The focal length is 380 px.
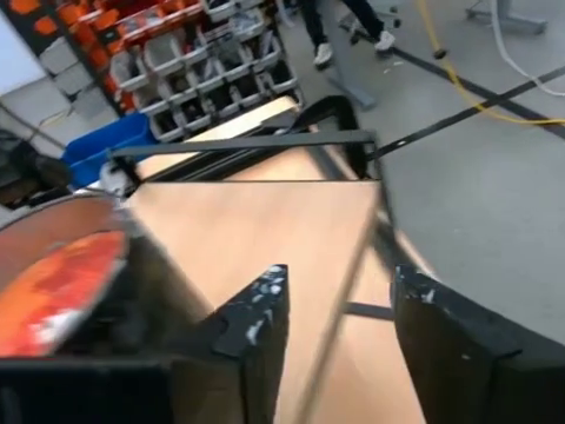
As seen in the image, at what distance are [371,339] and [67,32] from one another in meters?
2.582

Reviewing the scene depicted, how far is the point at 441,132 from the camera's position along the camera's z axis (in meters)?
2.007

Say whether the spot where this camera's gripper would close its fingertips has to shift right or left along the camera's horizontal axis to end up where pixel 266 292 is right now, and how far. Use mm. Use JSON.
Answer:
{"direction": "left", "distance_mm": 19}

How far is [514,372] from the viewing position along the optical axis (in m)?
0.051

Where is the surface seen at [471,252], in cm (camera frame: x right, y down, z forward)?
(70.2, 15.1, 137.1)

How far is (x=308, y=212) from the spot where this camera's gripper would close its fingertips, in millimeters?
116

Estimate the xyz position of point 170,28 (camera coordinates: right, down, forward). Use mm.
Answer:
(-633, -1036, 2182)

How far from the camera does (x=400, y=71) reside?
2.762 meters

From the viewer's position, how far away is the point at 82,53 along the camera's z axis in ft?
7.552

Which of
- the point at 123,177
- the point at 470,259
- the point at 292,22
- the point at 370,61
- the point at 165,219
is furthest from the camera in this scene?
the point at 292,22

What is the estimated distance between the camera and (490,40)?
260.8 centimetres

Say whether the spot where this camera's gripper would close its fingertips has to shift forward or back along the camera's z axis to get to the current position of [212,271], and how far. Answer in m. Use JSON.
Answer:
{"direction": "forward", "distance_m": 0.107}

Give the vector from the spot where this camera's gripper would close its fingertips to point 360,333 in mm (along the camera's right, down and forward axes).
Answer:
(49, 82, 204)

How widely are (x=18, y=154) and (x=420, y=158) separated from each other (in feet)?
5.800

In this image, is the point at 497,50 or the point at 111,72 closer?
the point at 111,72

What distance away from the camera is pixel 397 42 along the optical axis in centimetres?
314.5

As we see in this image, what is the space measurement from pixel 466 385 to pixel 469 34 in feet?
10.990

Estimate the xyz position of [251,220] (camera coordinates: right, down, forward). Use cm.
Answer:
(-1.9, 0.6, 23.7)

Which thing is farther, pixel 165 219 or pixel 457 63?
pixel 457 63

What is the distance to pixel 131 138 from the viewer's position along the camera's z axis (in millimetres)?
2334

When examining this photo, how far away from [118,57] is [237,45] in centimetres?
70.7

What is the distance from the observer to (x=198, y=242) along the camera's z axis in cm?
24.1

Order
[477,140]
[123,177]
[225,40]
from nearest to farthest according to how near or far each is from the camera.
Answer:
[123,177] → [477,140] → [225,40]

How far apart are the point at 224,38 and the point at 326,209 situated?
84.45 inches

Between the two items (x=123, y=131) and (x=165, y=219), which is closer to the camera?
(x=165, y=219)

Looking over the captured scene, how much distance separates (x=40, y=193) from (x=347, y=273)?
49.2 cm

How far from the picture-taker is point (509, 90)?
2.078m
